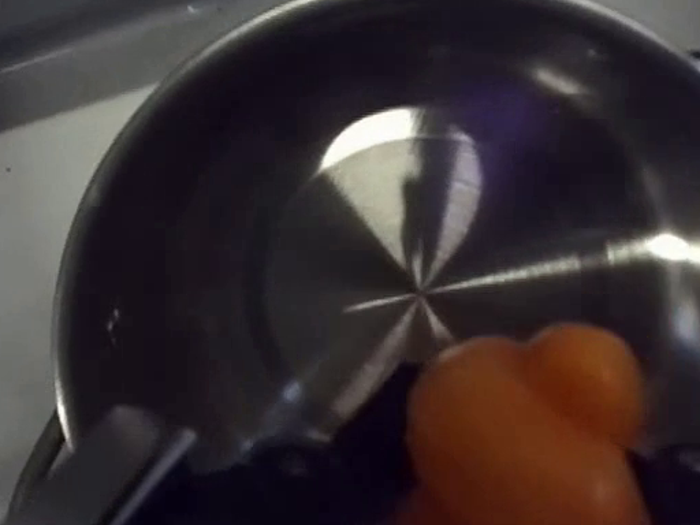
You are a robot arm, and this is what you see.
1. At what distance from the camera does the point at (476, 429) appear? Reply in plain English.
The point at (476, 429) has a depth from the camera of 119 mm.
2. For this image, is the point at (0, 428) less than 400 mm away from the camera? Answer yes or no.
Yes
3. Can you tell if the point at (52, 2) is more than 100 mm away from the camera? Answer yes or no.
Yes
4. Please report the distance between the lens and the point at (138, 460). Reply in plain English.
The camera is separated from the point at (138, 460) by 113 mm.
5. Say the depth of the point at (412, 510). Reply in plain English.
The camera is separated from the point at (412, 510) by 116 mm.
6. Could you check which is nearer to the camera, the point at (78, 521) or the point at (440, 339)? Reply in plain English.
Comparing how far the point at (78, 521) and the point at (440, 339) are from the camera, the nearer is the point at (78, 521).
